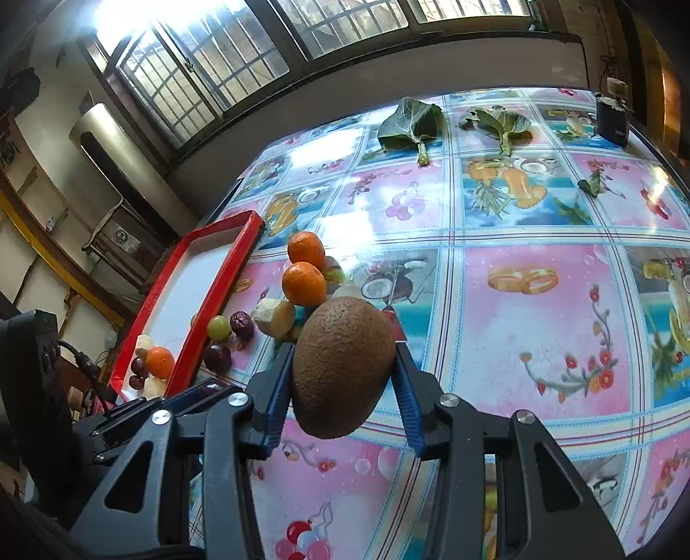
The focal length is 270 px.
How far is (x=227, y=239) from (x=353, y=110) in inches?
40.16

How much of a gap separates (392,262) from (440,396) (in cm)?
14.3

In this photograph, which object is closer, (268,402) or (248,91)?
(268,402)

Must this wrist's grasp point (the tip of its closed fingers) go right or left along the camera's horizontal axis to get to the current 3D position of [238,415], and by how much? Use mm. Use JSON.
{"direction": "left", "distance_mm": 31}

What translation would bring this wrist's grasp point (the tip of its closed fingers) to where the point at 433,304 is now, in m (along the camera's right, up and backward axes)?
(0.060, 0.023, -0.041)

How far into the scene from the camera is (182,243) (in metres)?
0.404

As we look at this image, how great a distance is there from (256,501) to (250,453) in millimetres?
128

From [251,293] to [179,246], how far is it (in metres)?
0.243

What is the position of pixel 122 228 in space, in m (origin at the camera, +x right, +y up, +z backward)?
(-1.377, 0.344, -1.208)

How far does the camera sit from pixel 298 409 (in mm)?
91

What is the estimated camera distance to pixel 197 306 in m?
0.297

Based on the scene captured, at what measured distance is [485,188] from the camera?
8.28 inches

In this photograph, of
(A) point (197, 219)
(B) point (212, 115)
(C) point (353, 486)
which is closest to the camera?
(C) point (353, 486)

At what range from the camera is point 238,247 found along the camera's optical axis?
28.8 cm

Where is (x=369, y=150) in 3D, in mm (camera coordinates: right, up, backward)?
(40, 199, -358)

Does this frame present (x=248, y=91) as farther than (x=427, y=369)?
Yes

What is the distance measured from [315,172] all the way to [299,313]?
261mm

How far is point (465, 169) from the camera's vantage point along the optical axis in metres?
0.239

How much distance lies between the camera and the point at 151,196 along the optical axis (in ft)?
4.581

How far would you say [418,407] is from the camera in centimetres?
7.0

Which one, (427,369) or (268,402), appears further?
(427,369)

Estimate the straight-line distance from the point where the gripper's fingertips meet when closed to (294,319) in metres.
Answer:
0.089

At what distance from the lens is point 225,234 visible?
1.207 ft

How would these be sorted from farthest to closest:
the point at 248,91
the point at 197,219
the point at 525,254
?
the point at 197,219 > the point at 248,91 > the point at 525,254

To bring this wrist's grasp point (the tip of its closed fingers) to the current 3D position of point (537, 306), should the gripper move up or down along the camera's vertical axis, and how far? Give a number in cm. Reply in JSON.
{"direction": "up", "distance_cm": 2.3}

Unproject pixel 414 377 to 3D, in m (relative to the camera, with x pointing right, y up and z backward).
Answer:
(0.025, -0.032, -0.084)

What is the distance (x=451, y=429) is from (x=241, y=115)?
5.123 feet
